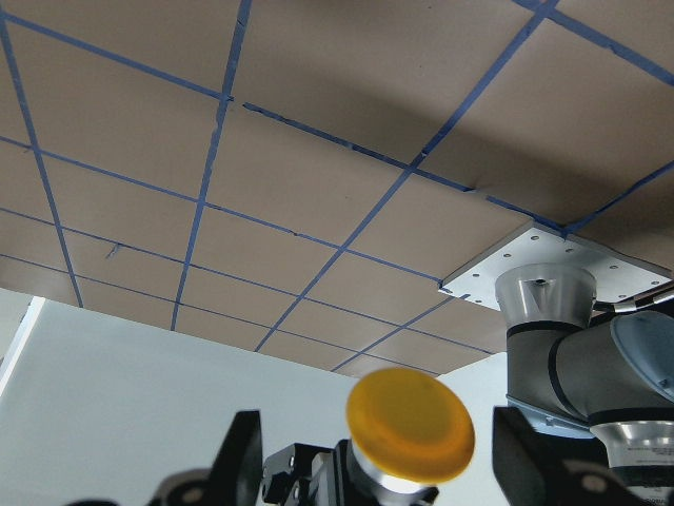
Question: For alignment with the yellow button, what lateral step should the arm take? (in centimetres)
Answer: 2.0 cm right

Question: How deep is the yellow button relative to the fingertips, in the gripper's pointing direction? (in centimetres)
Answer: About 5.6 cm

